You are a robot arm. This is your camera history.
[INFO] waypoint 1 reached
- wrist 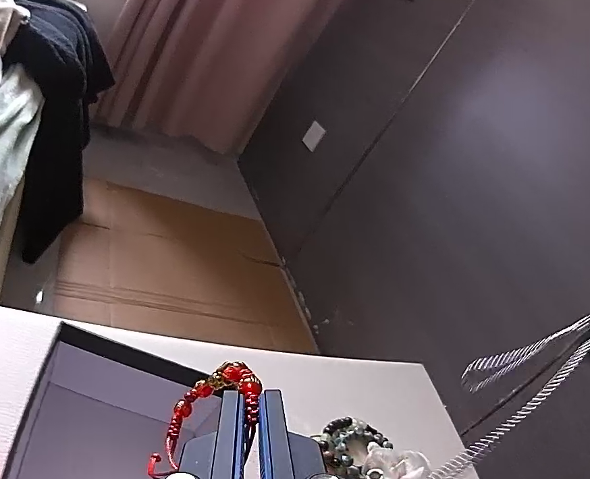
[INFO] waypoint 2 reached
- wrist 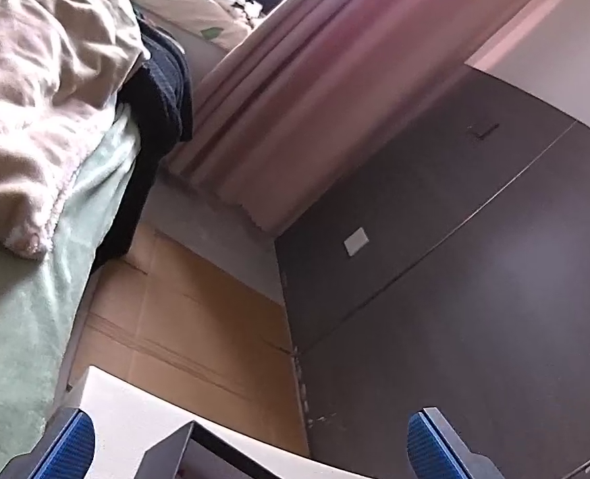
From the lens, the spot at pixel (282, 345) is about 1347 mm away.
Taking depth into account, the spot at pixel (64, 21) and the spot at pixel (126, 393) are 483 mm apart.
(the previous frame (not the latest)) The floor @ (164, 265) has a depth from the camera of 1041 mm.
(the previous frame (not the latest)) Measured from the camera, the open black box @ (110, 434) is 202 mm away.
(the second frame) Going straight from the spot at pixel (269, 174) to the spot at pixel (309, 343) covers 697 mm.
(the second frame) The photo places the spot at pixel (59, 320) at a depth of 276 mm.
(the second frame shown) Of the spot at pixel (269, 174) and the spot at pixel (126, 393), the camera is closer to the spot at pixel (126, 393).
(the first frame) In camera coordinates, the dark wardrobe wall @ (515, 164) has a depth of 771 mm.
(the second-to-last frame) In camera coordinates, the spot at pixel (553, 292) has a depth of 649 mm.
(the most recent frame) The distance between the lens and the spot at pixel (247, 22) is 1408 mm.
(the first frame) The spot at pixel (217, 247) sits 1232 mm from the camera.
